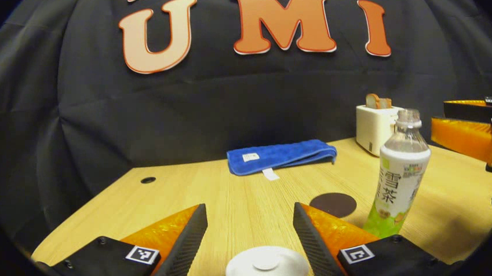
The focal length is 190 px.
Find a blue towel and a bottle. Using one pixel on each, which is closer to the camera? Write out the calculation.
Blue towel: pixel (248, 159), depth ≈ 61.4 cm
Bottle: pixel (405, 151), depth ≈ 13.2 cm
Comparison: 13.2 < 61.4
Closer: bottle
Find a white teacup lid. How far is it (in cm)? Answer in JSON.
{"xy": [266, 269], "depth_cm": 13.5}
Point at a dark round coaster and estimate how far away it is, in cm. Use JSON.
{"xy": [336, 203], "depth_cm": 32.7}
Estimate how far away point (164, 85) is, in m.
0.580
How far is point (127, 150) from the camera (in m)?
0.619
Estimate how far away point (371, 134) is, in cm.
50.3
